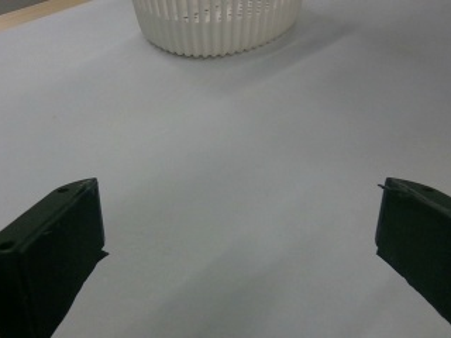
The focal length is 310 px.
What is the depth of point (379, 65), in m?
0.243
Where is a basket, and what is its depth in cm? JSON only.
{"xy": [198, 28], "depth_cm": 23.6}
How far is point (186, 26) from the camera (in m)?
0.235
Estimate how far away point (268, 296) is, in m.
0.133
